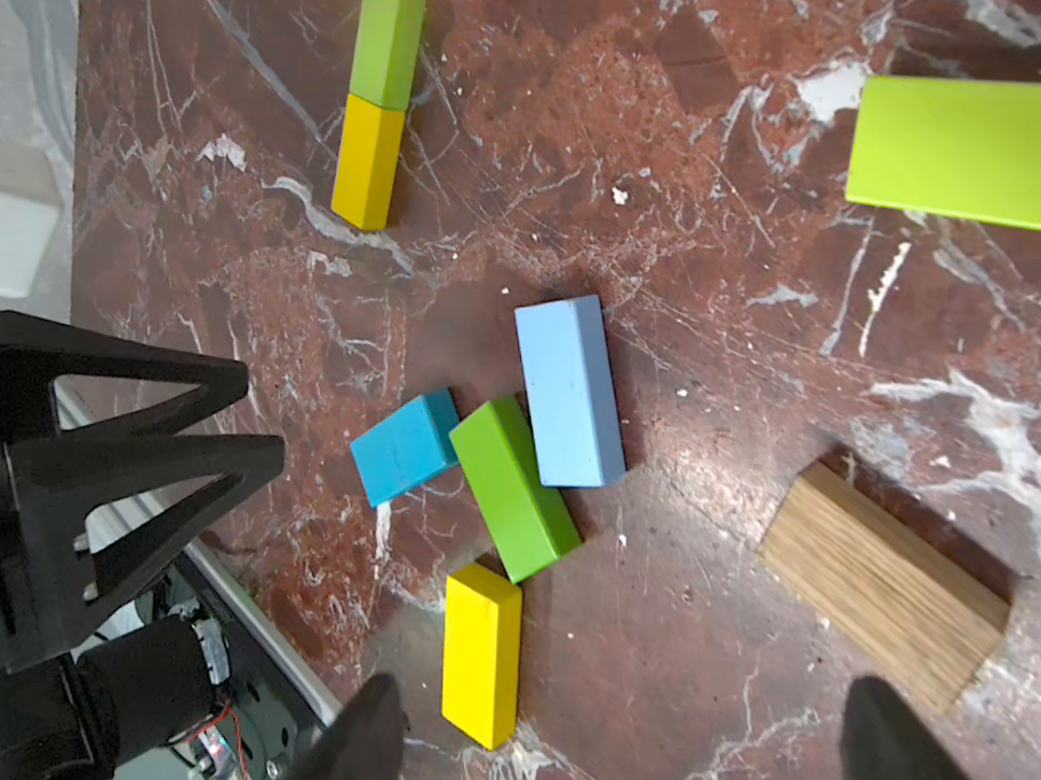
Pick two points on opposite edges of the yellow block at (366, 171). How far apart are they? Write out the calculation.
True span ≈ 5.0 cm
Edges: (357, 227), (377, 105)
Apparent span = √((377 - 357)² + (227 - 105)²) = 124 px
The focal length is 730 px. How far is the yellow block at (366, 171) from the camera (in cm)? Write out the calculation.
Depth = focal length × true span / apparent span = 730 × 5.0 / 124 = 29.4 cm
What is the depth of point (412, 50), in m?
0.301
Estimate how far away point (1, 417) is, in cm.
23.4
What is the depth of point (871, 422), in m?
0.205
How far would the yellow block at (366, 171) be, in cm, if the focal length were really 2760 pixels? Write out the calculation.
Depth = focal length × true span / apparent span = 2760 × 5.0 / 124 = 111.3 cm
